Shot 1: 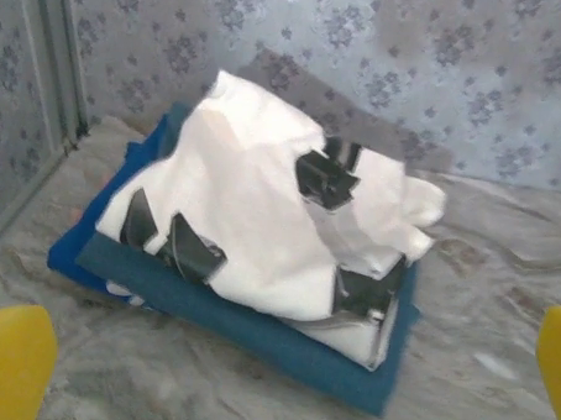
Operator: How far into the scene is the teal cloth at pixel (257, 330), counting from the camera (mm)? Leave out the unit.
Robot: 328
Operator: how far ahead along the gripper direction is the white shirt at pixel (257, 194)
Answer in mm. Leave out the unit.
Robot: 261
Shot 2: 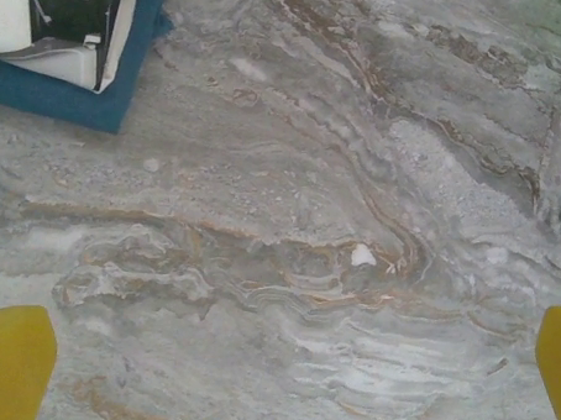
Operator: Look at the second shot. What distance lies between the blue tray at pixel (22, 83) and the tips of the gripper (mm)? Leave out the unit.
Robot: 274
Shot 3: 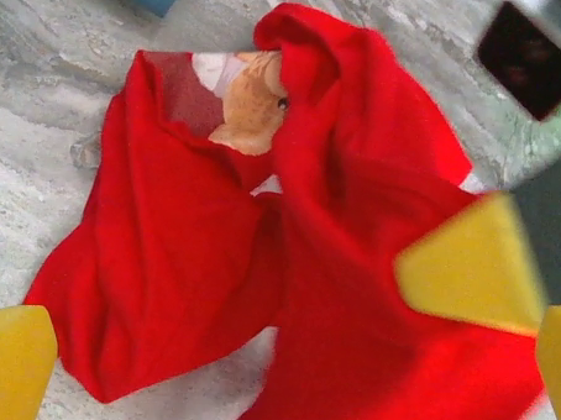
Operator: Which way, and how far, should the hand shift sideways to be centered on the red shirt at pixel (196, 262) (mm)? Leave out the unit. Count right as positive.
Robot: -58
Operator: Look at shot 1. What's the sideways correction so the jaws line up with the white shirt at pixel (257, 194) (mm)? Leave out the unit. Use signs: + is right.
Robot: -28
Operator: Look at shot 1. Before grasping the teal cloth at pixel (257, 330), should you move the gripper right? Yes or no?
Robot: no
